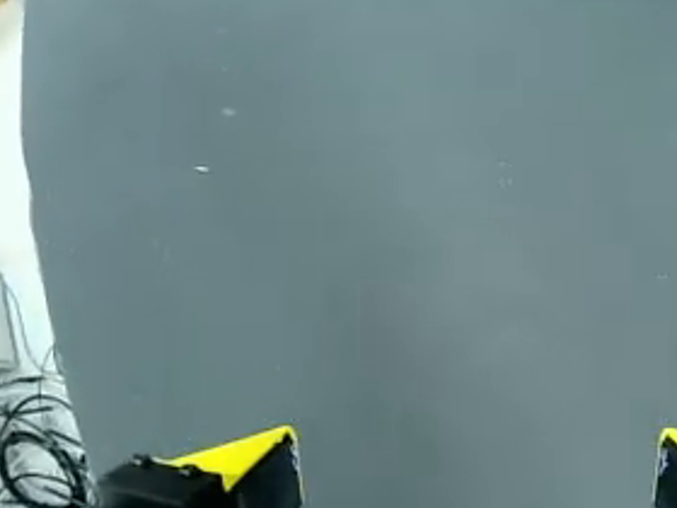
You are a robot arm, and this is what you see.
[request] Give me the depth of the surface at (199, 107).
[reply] I'd estimate 34.9 centimeters.
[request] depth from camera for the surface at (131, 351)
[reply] Maybe 31.2 centimeters.
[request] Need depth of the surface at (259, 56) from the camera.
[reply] Roughly 35.6 centimeters from the viewpoint.
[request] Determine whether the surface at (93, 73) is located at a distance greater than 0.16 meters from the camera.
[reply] Yes.
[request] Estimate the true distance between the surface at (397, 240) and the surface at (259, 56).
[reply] Around 17.3 centimeters.
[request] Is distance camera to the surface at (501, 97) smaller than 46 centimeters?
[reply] Yes.
